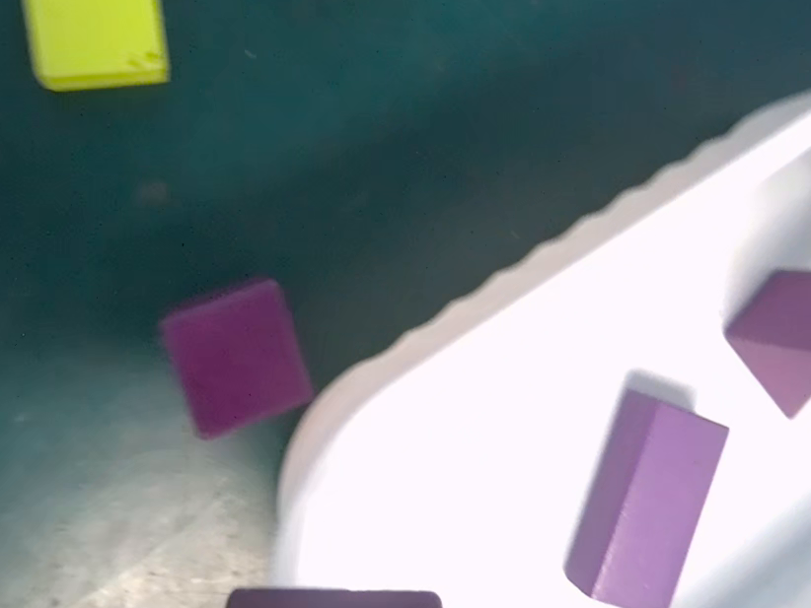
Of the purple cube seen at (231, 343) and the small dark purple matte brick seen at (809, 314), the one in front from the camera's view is the purple cube.
